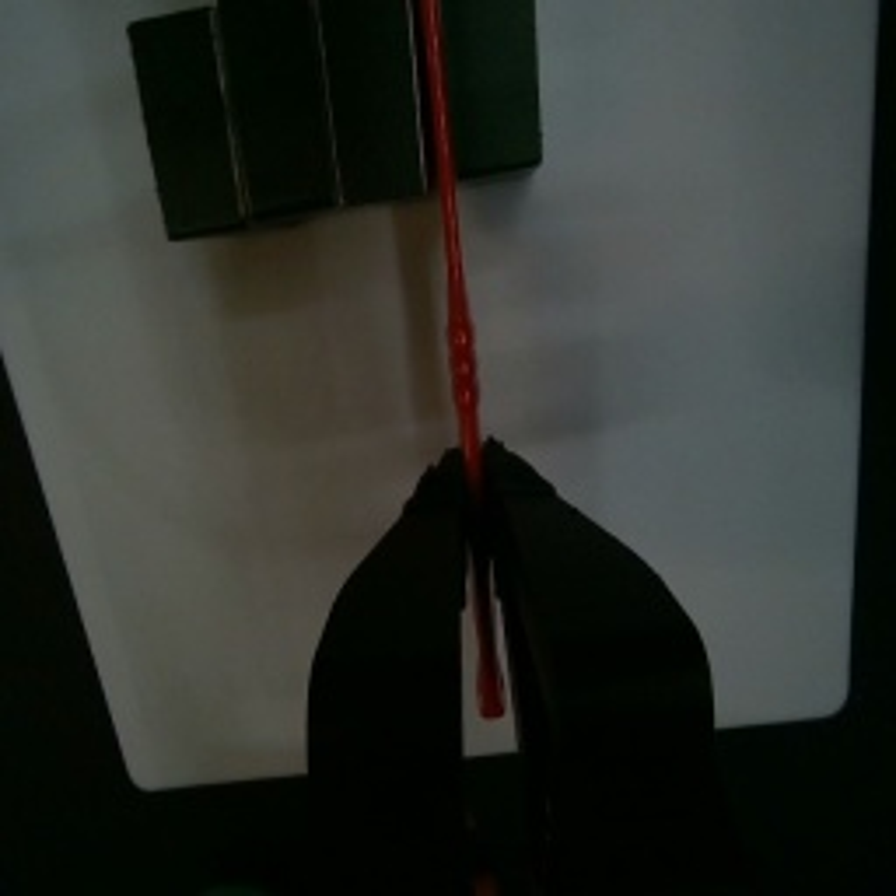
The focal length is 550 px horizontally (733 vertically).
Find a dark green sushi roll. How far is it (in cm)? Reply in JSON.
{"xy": [341, 117], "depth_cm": 11.4}
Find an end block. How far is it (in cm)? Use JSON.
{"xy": [495, 99], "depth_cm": 11.4}
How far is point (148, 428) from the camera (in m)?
0.187
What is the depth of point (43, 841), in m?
0.238
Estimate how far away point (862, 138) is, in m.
0.152
